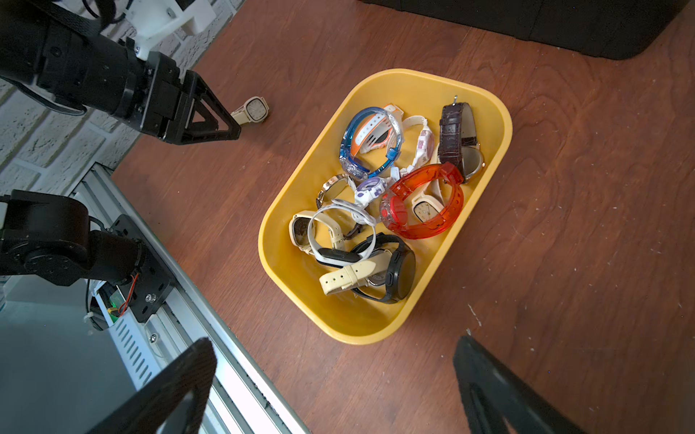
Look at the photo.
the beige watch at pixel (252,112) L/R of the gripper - left
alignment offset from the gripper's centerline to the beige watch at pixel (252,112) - left: 14.1 centimeters, up: 5.0 centimeters
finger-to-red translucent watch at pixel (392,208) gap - 16.2 centimeters
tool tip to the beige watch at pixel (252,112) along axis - 35.4 centimeters
